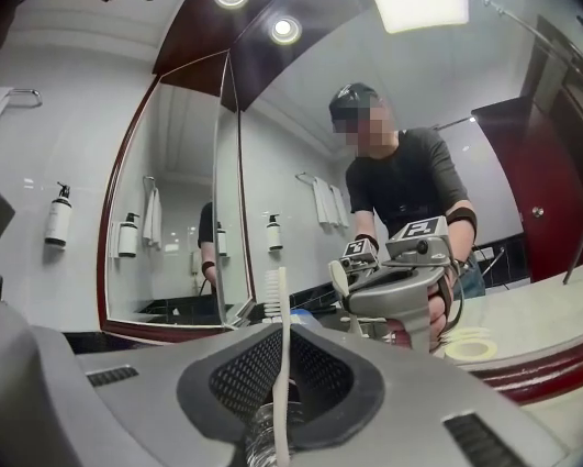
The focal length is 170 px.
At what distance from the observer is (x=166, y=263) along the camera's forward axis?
4.017 ft

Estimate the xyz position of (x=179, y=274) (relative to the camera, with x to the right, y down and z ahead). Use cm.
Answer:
(-100.1, 36.0, 128.7)

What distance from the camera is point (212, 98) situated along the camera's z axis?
73.5 cm

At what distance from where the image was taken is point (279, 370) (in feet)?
0.30

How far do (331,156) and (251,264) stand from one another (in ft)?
5.03

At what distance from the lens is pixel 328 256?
3.748 ft

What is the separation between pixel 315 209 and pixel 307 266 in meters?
0.43

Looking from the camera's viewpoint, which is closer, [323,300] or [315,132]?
[323,300]

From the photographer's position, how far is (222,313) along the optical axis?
10.27 inches

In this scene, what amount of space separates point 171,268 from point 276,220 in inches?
45.21

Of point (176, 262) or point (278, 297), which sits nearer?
point (278, 297)

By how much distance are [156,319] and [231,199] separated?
55.4 centimetres

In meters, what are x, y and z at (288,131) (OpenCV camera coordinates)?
(-0.024, -0.821, 1.213)

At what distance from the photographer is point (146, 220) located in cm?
84.7

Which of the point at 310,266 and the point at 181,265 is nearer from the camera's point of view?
the point at 310,266

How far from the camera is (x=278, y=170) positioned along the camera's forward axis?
0.98m

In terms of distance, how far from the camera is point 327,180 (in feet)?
4.80

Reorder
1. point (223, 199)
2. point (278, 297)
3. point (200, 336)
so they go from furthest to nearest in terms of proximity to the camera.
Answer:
point (223, 199)
point (200, 336)
point (278, 297)

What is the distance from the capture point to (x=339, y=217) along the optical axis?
129.4 cm

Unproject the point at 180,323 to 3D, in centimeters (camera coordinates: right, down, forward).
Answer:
(-21.7, 17.6, 26.3)

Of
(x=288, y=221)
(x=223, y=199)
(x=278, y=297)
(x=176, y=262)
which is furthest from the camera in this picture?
(x=176, y=262)

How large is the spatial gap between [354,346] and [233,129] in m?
1.03

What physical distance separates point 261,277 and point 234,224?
258mm
